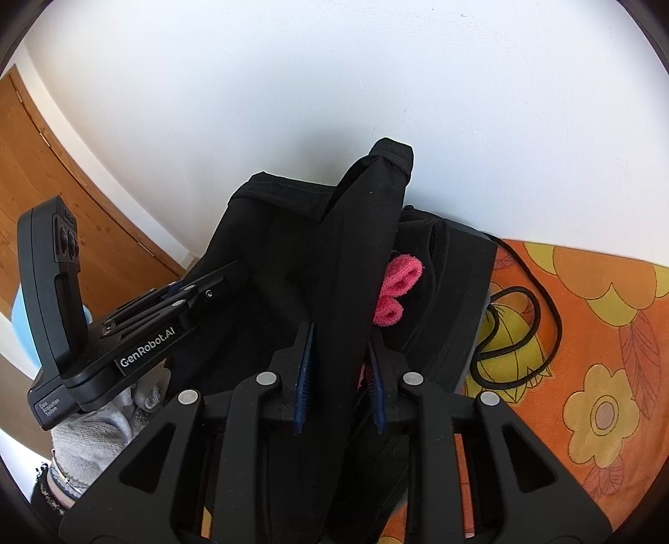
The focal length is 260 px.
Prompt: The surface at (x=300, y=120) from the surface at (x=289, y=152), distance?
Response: 4.4 centimetres.

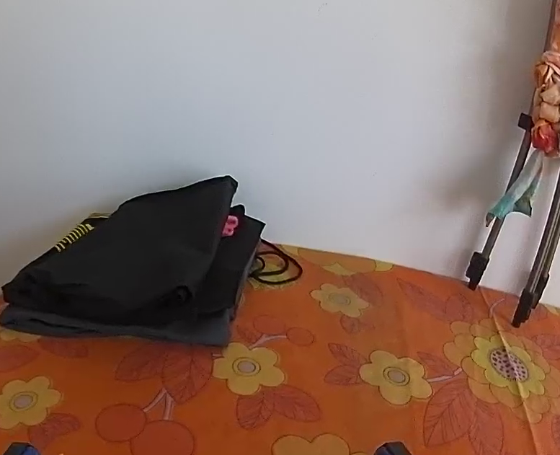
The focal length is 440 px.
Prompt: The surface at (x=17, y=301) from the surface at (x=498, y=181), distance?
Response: 56.8 centimetres.

